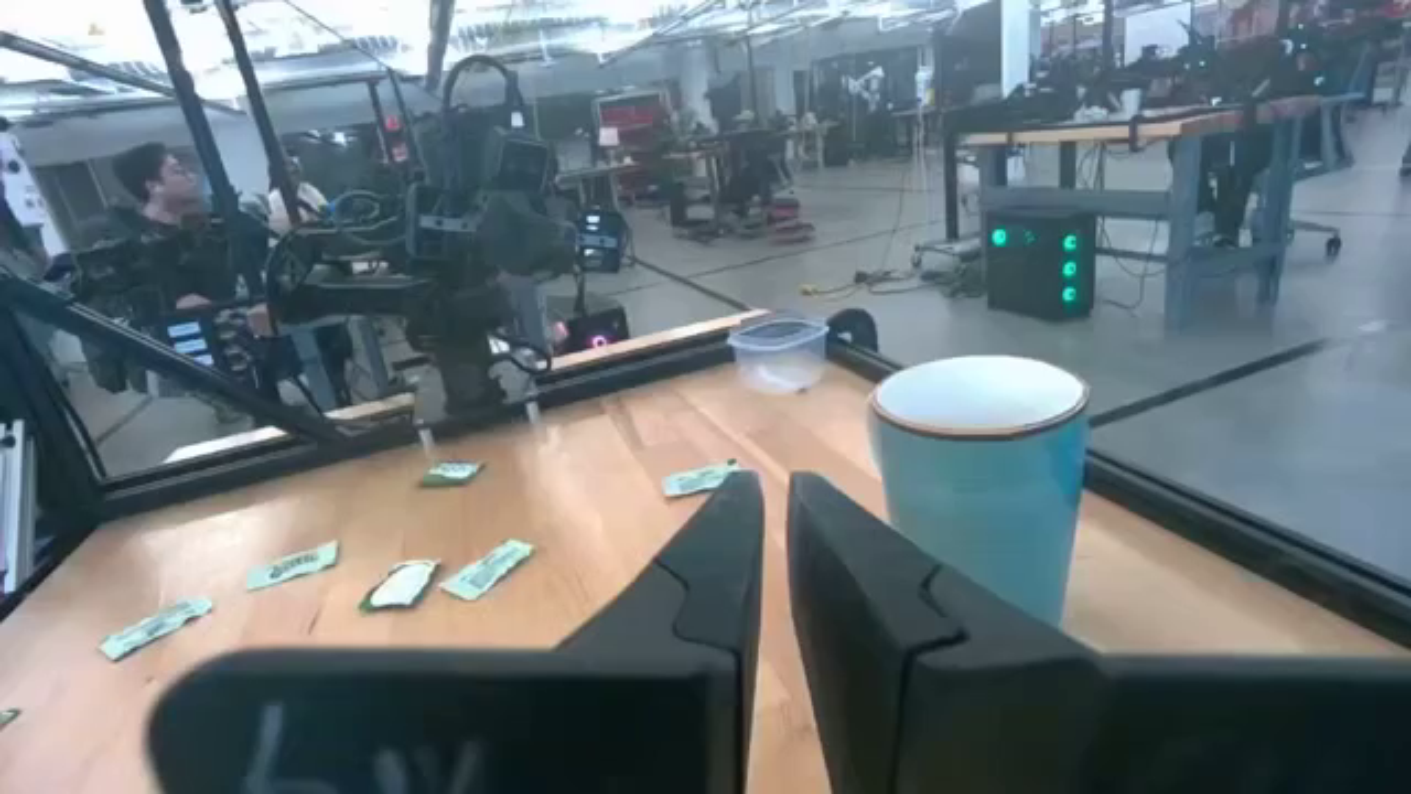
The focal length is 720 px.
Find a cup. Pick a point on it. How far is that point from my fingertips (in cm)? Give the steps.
Where the fingertips would meet: pixel (770, 518), depth ~ 10.9 cm
Cup: pixel (977, 417), depth ~ 30.6 cm
Ahead = object depth - fingertip depth = 30.6 - 10.9 = 19.7 cm
Right of the fingertips ~ 10.8 cm
Down from the fingertips ~ -0.9 cm
Distance = sqrt(ahead**2 + right**2 + down**2) = sqrt(19.7**2 + 10.8**2 + (-0.9)**2) = 22.5 cm
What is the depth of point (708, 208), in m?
5.130
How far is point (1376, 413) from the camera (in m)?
2.027
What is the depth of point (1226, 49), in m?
2.894
